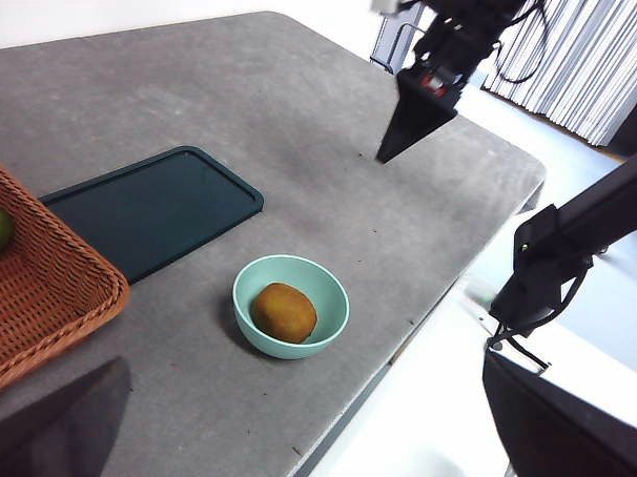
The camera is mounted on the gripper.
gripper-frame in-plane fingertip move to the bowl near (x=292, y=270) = 19 mm left, 134 mm down
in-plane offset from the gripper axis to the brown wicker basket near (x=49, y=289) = 254 mm left, 127 mm down
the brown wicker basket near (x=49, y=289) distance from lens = 469 mm
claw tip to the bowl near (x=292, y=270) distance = 409 mm
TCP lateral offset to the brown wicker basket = 254 mm left
